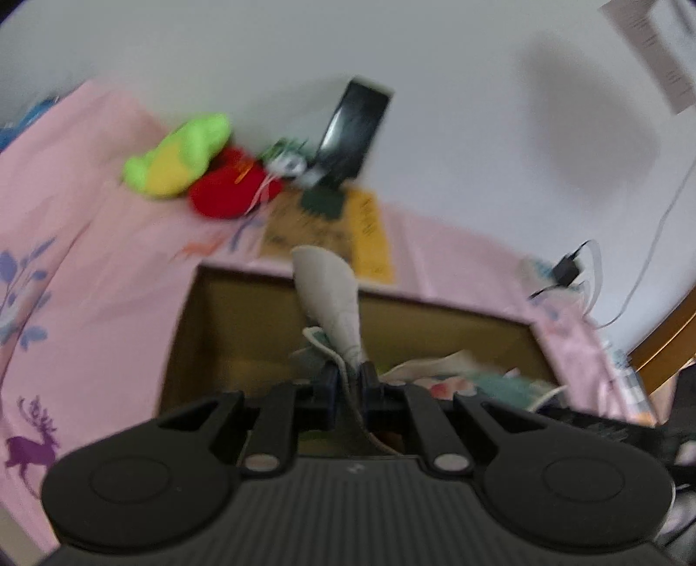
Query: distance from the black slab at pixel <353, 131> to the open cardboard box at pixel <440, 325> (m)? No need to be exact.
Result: roughly 0.33 m
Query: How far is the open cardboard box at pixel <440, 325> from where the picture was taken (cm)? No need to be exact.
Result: The depth is 28 cm.
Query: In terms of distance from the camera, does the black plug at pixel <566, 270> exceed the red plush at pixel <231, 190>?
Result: Yes.
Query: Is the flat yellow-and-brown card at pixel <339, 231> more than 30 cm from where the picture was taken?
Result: Yes.
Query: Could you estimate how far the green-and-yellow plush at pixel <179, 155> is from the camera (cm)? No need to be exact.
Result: Depth: 34 cm.
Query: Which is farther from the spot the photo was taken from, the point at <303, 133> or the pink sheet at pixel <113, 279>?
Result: That's the point at <303, 133>.
